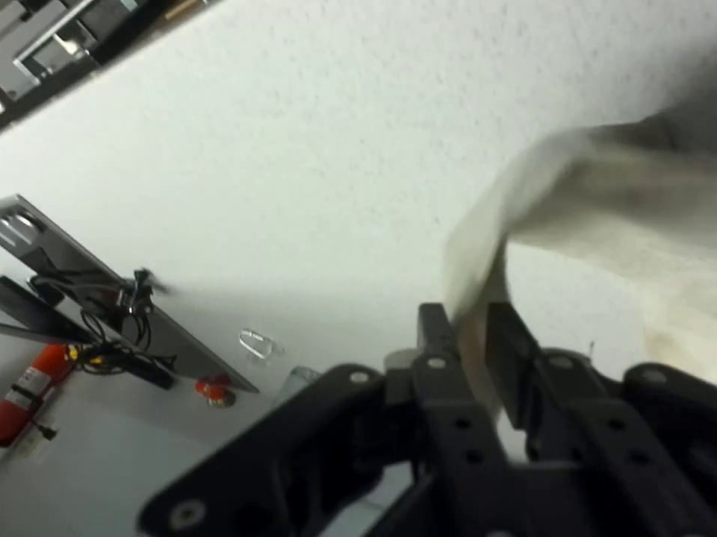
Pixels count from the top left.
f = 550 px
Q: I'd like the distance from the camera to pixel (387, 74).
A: 29.1 centimetres
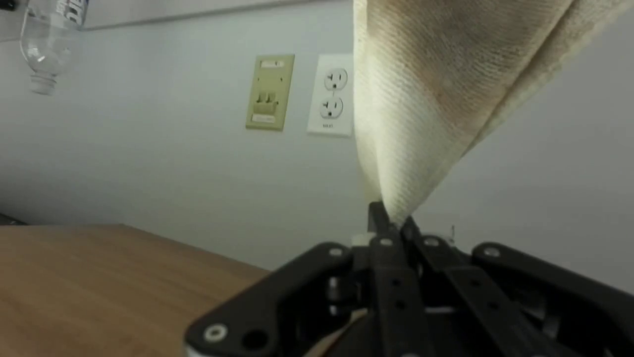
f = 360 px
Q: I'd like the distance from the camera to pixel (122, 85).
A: 76.4 centimetres
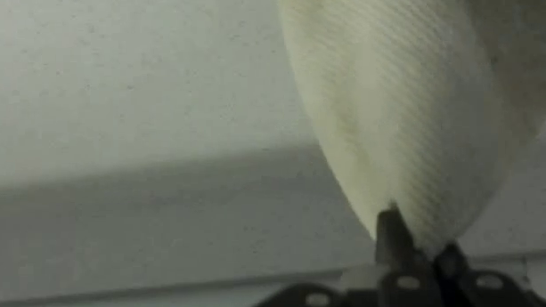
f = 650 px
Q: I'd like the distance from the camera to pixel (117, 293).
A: 60.1 centimetres
